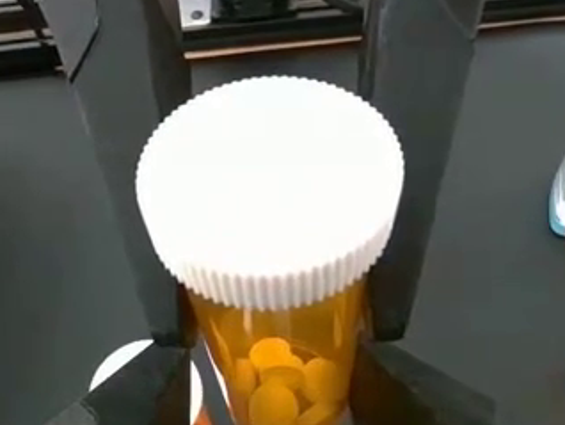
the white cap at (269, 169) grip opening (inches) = 1.0
